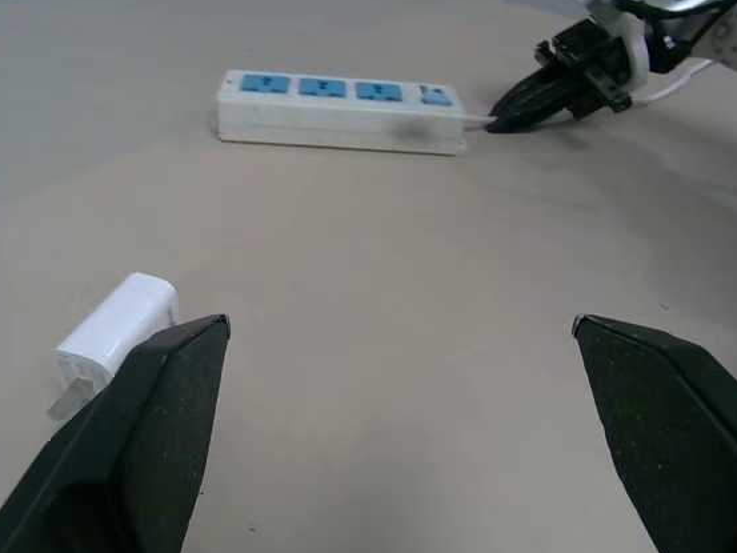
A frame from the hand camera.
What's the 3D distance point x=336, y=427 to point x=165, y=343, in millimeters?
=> 135 millimeters
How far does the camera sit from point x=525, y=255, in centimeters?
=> 30.5 centimeters
